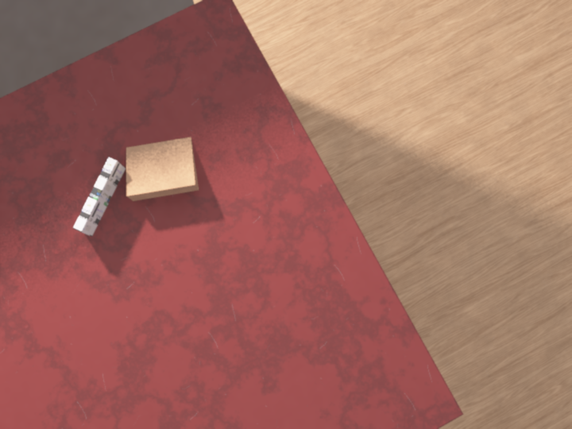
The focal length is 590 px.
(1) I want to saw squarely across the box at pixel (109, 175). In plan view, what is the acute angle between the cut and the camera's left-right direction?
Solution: 23 deg
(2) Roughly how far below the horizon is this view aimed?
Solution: 80 deg
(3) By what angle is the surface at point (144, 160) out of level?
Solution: 24 deg
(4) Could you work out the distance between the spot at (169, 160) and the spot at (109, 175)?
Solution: 8.4 cm
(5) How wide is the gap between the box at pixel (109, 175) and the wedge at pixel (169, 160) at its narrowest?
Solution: 0.4 cm
